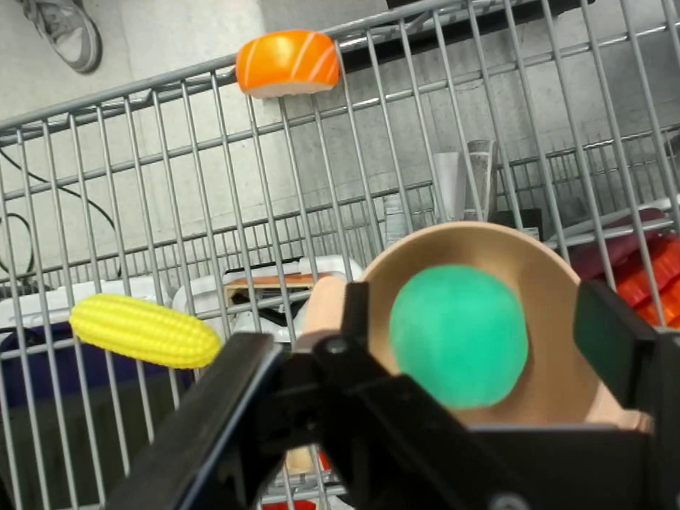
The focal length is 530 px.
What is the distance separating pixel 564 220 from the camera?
2.772 ft

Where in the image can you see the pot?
(557, 348)

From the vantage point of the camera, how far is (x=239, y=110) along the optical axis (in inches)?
44.69

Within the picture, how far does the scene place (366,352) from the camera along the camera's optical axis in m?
0.12

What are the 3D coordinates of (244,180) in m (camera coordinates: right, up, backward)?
(-0.197, 0.155, -1.124)

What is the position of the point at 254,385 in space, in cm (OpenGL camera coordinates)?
(-1.7, -2.6, -10.6)

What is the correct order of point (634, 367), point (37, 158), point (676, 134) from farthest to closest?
point (37, 158) > point (676, 134) > point (634, 367)

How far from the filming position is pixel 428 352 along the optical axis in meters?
0.23

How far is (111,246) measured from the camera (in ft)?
3.97

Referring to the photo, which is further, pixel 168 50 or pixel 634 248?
pixel 168 50

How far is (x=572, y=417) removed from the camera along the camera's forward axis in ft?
0.65

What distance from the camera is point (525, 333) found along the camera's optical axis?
8.83 inches

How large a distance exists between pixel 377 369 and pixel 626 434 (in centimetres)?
4.8

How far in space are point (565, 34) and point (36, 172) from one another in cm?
118.3

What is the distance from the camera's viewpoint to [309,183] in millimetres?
1081

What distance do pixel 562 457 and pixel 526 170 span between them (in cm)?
85.3

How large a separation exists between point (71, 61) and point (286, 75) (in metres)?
1.14

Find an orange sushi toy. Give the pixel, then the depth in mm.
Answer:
(289, 62), 285 mm

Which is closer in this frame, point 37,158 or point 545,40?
point 545,40
